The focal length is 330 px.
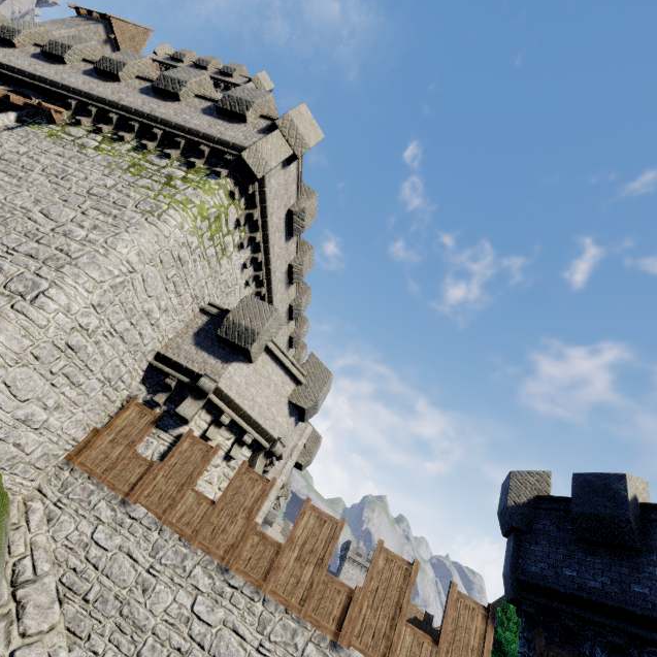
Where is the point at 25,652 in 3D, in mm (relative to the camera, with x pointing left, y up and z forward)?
(5990, -6376, 6497)

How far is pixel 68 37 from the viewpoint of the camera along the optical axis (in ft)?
46.8

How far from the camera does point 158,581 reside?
7543 millimetres

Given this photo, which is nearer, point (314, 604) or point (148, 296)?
point (314, 604)

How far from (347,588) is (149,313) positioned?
28.9 ft

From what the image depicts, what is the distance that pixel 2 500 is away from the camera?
745cm

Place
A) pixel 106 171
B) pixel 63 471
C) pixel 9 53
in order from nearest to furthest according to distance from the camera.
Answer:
pixel 63 471, pixel 106 171, pixel 9 53

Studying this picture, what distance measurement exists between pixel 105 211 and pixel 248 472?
8.08 meters

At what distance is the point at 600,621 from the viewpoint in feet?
26.0

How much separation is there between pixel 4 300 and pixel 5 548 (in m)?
5.41

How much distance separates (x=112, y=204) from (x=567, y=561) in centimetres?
1595

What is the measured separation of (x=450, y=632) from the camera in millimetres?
7461

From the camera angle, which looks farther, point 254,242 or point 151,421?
point 254,242

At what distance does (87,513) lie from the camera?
820cm

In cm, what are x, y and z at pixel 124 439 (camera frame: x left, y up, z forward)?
(579, -314, 931)

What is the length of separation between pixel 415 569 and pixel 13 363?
33.0ft

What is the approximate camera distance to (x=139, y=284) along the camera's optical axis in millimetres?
8783

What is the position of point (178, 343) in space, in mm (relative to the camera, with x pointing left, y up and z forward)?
(4945, -499, 10842)

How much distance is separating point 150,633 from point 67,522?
329 centimetres

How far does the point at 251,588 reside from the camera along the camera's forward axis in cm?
762

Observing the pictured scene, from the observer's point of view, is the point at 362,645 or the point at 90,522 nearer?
the point at 362,645

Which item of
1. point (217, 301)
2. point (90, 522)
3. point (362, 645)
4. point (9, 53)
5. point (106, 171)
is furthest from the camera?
point (9, 53)

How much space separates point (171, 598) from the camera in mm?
7385
